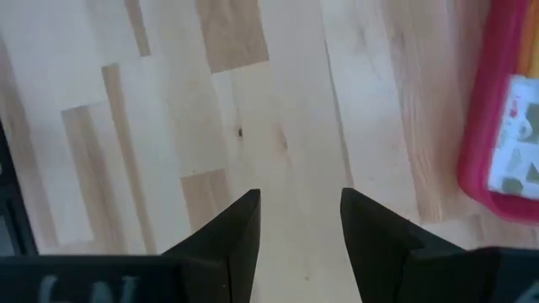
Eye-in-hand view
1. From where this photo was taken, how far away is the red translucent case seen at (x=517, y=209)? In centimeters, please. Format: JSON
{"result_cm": 17.1}
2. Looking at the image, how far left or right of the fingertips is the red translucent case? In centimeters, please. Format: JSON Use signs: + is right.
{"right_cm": 14.5}
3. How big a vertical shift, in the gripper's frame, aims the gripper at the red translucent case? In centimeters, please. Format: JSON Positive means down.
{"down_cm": 3.8}
